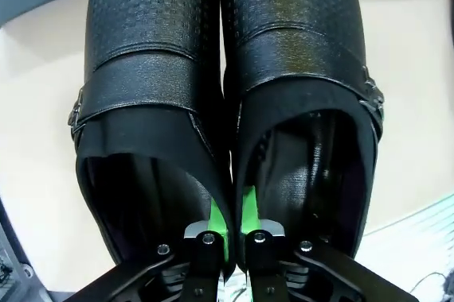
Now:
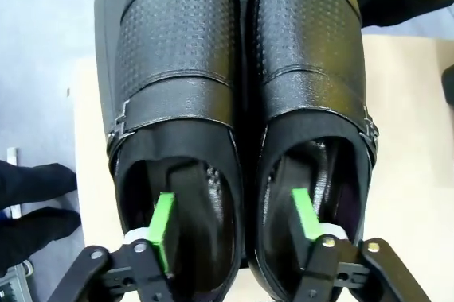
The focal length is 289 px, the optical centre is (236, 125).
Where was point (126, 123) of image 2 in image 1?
moved
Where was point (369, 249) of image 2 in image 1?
on the gripper
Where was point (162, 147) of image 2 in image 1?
moved
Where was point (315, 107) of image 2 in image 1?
moved
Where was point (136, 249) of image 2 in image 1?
on the gripper
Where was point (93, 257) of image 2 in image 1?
on the gripper
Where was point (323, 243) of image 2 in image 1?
on the gripper
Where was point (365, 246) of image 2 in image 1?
on the gripper
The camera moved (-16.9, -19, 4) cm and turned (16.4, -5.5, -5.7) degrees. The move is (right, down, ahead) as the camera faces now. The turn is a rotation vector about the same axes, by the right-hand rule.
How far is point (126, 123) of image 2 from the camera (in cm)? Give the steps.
Same point in image 1: it moved, so can't triangulate
Depth by eye ≈ 13.1 cm
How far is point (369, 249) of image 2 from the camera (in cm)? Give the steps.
Same point in image 1: it moves with the camera, so can't triangulate
Depth by eye ≈ 9.4 cm
